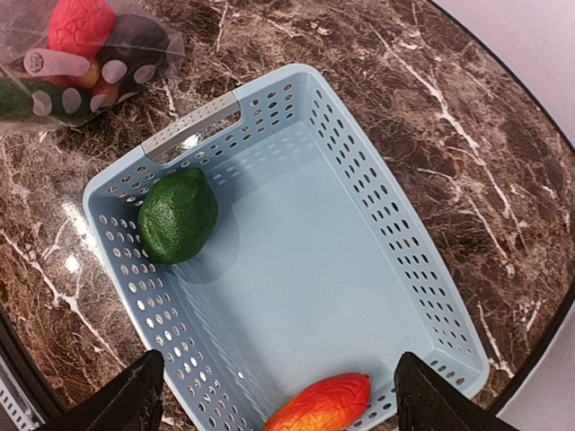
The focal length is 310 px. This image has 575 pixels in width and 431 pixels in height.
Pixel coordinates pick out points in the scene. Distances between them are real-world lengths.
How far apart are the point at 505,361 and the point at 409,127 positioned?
0.944 ft

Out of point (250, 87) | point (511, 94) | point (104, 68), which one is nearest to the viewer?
point (250, 87)

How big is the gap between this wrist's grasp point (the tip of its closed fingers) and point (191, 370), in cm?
15.8

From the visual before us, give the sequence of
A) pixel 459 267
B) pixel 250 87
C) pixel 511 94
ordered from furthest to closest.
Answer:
pixel 511 94 → pixel 459 267 → pixel 250 87

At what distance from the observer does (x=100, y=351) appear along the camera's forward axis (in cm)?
26.8

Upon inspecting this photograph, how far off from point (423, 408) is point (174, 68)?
1.206 feet

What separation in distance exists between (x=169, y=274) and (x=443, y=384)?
0.26 meters

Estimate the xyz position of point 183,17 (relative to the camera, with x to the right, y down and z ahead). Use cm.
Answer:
(-12.2, -25.4, 32.5)

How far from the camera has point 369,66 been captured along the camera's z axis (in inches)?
12.08

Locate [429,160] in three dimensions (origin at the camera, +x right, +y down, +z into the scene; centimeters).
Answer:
(15.7, -5.8, 29.0)

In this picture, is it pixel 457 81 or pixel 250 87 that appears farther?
pixel 457 81

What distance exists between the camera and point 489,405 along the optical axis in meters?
0.25

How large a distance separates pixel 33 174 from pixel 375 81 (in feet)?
1.40

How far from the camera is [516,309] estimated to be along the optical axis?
0.27m

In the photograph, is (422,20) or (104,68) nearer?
(104,68)

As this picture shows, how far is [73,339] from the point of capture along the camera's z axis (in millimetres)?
270

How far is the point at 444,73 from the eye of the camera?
0.30 metres

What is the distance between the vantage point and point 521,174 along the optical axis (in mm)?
286

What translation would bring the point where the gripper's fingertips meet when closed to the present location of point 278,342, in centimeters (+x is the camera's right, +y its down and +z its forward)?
(0.0, 6.3, 17.1)

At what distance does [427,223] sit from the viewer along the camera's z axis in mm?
281

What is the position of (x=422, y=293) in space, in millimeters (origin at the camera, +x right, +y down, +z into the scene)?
(122, 65, 237)

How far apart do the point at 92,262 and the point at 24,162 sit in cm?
18.2

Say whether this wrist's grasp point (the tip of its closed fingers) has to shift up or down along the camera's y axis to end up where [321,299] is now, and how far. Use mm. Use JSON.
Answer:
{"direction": "down", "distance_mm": 23}

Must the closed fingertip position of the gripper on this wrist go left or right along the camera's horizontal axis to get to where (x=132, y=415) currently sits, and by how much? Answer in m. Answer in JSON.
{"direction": "left", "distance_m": 0.043}

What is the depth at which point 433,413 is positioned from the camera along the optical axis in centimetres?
6.5

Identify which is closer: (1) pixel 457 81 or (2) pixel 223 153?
(2) pixel 223 153

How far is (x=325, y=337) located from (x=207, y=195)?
163 mm
